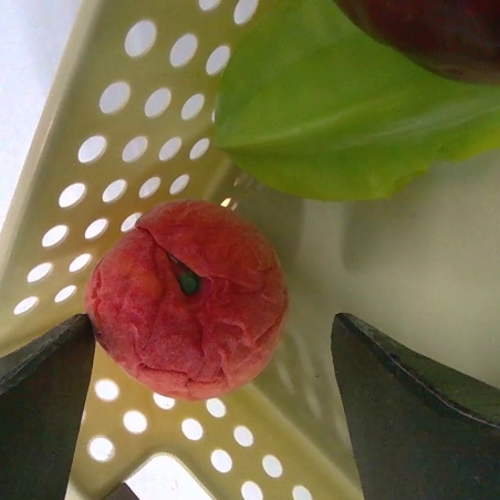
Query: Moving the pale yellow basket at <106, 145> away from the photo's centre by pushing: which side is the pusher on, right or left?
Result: right
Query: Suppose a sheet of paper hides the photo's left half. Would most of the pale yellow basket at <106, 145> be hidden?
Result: yes
